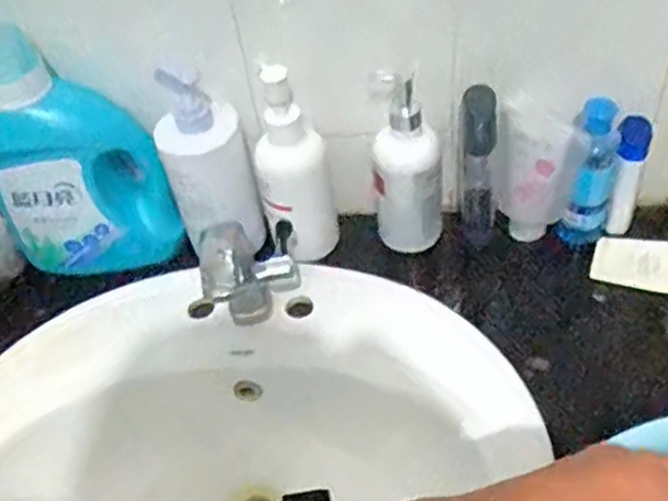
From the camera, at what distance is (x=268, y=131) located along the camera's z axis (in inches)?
26.27

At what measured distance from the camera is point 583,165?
68.3cm

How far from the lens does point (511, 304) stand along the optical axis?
0.771 meters

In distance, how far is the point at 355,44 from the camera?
25.79 inches

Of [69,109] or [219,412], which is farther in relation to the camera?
[219,412]

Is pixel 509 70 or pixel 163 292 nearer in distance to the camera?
pixel 509 70

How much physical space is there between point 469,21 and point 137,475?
0.511m

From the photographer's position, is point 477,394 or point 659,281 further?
point 659,281

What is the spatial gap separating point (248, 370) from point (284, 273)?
103 millimetres

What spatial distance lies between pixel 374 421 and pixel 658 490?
1.209ft

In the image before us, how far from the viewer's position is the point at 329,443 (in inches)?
27.01

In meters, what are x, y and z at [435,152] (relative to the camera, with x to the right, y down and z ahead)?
(0.095, -0.092, 0.685)

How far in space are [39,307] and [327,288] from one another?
0.341 meters

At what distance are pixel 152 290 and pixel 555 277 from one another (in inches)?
16.27

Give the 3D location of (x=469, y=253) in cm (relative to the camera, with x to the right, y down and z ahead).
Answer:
(14.4, 0.3, 77.6)

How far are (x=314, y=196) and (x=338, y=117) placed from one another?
0.268 feet

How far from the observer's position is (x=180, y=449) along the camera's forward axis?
70.0 cm

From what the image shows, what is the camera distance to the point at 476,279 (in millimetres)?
778

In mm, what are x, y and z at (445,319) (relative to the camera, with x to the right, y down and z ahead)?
(101, 62, 662)

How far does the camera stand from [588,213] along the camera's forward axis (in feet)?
2.378

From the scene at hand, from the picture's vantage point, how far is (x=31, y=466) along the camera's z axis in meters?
0.664
